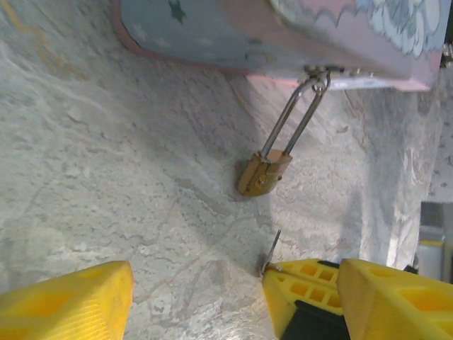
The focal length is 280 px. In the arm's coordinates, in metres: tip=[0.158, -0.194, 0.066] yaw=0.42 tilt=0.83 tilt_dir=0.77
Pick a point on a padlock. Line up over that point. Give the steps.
Padlock: pixel (267, 164)
Where the gripper would land: (150, 229)
Offset right in the image ≈ 0.059 m
Offset up in the image ≈ 0.026 m
Image right, in the arm's axes = (cos(yaw), sin(yaw)) = (cos(0.42), sin(0.42)) = (0.913, 0.408)
Image up, in the arm's axes = (-sin(yaw), cos(yaw)) = (-0.408, 0.913)
Move = offset right × image right + offset up × image up = 0.059 × (0.913, 0.408) + 0.026 × (-0.408, 0.913) = (0.043, 0.048) m
Target = tip + move = (0.158, -0.194) + (0.043, 0.048) = (0.201, -0.146) m
Distance to move = √(0.043² + 0.048²) = 0.064 m
Lined up already (within 0.02 m)? 0.064 ≥ 0.02, so no
